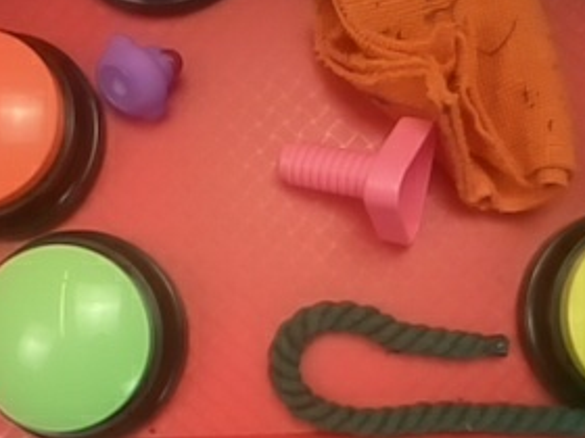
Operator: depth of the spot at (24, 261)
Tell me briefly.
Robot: Somewhere near 26.0 cm.
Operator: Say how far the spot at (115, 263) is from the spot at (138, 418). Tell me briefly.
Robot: Best guess: 6.3 cm.
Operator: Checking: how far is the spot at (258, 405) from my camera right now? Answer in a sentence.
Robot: The camera is 28.0 cm from the spot at (258, 405).
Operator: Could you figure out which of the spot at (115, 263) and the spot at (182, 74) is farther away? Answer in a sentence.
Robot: The farther one is the spot at (182, 74).
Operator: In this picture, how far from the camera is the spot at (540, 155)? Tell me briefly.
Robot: 26.7 cm from the camera.
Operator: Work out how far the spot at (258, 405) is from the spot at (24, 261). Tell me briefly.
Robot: Straight line: 10.7 cm.
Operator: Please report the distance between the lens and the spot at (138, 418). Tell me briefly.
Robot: Somewhere near 27.0 cm.
